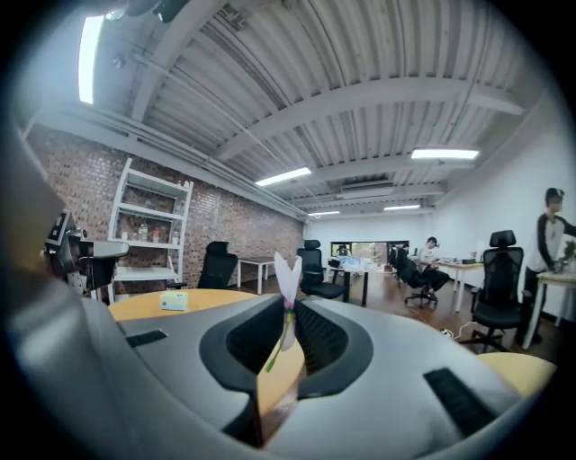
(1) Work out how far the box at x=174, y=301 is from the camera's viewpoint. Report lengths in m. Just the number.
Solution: 0.49
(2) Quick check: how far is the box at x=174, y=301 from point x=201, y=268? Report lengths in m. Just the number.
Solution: 2.12
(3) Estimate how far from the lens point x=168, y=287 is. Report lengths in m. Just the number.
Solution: 0.98
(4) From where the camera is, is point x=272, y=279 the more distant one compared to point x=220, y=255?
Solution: Yes.
